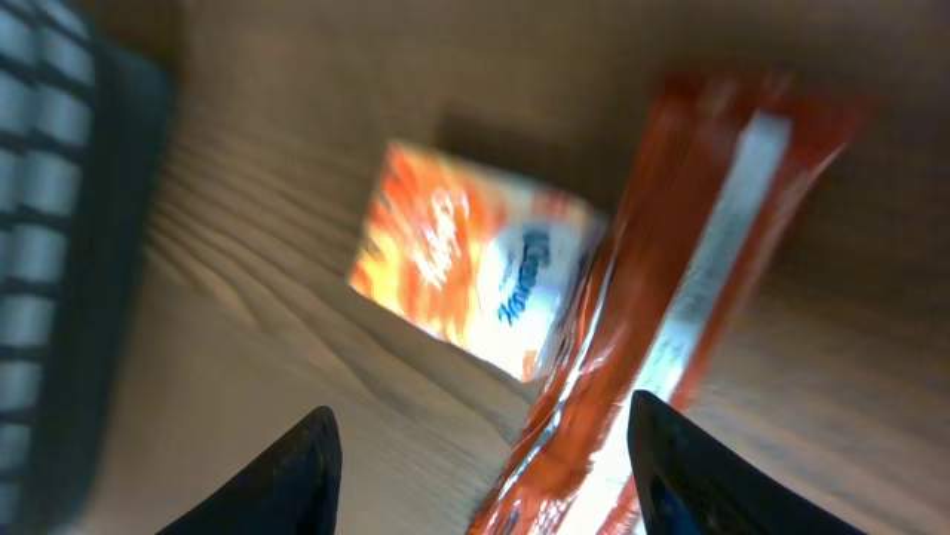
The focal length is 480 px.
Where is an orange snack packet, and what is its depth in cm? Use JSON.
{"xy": [480, 240], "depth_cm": 14.8}
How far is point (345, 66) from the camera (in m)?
0.22
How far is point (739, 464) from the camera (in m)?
0.07
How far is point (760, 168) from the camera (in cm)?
13.0
